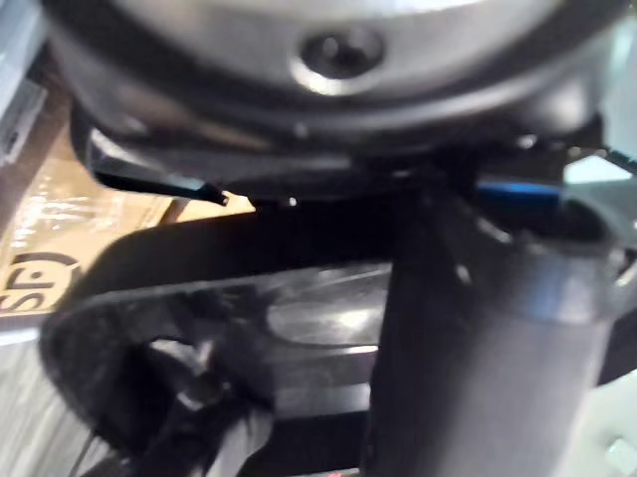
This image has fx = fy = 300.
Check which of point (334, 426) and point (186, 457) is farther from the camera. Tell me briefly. Point (334, 426) lies farther out.
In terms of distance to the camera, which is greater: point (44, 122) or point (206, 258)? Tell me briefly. My answer is point (44, 122).
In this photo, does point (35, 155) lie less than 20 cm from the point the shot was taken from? No.
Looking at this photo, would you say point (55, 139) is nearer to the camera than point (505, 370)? No.
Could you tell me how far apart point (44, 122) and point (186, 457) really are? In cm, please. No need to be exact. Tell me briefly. Close to 30 cm.
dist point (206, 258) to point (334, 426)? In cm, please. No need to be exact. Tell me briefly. Estimated: 10 cm.
